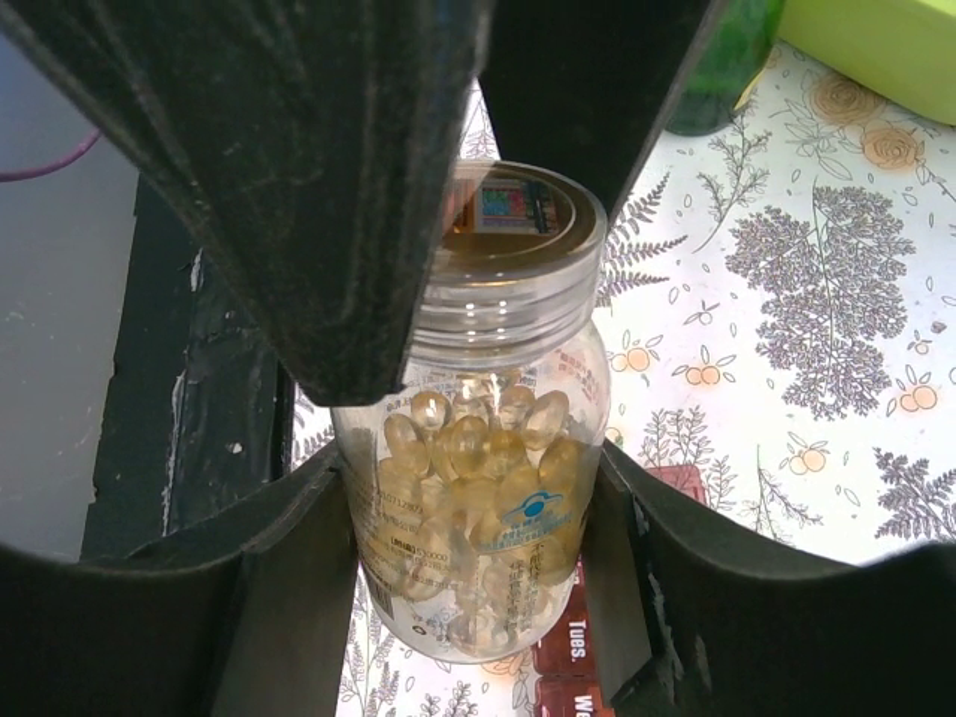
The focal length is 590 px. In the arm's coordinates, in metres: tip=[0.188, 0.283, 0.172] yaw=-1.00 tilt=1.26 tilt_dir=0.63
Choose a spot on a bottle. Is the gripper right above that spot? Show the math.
Bottle: at (472, 463)
Spot straight below the gripper: (473, 440)
Error right in the image ≈ 0.010 m
Error up in the image ≈ -0.017 m
Image right, in the arm's axes = (cos(yaw), sin(yaw)) = (cos(-1.00), sin(-1.00)) = (0.540, -0.841)
Image up, in the arm's axes = (-sin(yaw), cos(yaw)) = (0.841, 0.540)
Move = error right × image right + error up × image up = 0.010 × (0.540, -0.841) + (-0.017) × (0.841, 0.540) = (-0.009, -0.018) m
Goal = tip + move = (0.188, 0.283) + (-0.009, -0.018) = (0.179, 0.265) m
Length of the move = √((-0.009)² + (-0.018)²) = 0.02012 m
Lined up (within 0.02 m)? 0.02012 ≥ 0.02, so no
